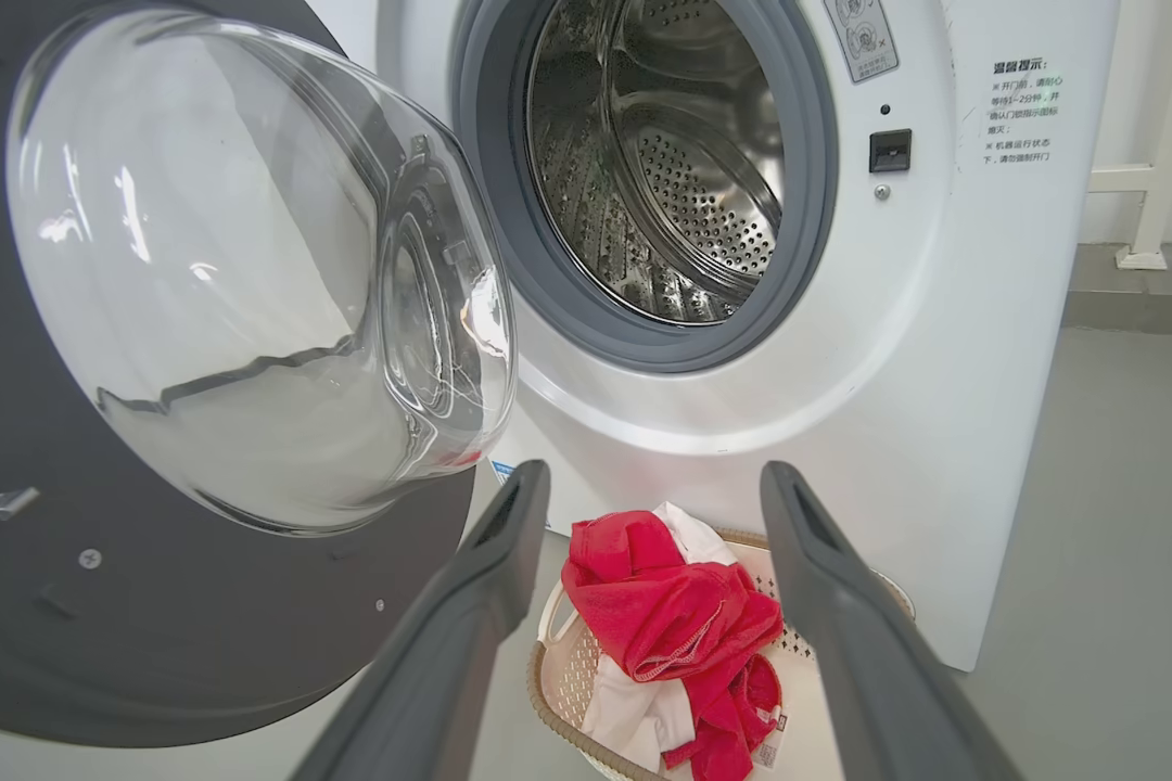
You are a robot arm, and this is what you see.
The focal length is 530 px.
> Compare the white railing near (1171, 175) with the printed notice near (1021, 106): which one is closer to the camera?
The printed notice is the nearer one.
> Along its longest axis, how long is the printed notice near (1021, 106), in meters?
It comes to about 0.046m.
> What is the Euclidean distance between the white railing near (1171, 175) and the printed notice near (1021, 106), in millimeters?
approx 898mm
